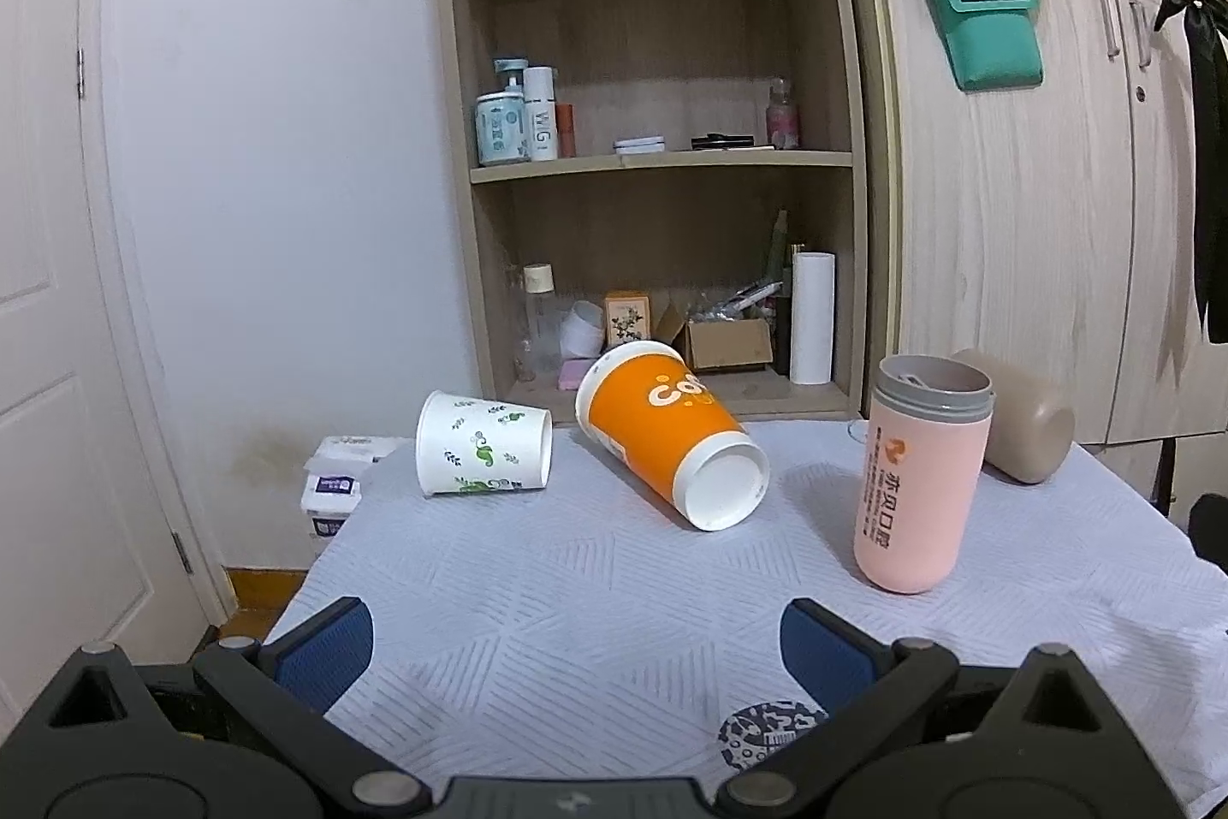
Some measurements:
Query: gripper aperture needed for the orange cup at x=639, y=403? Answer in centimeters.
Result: Maybe 7 centimeters.
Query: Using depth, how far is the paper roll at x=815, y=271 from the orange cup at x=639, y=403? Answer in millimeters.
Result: It comes to 500 millimeters.
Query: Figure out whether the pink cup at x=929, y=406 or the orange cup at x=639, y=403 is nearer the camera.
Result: The pink cup is nearer the lens.
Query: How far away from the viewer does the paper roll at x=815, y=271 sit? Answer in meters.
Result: Somewhere near 0.76 meters.
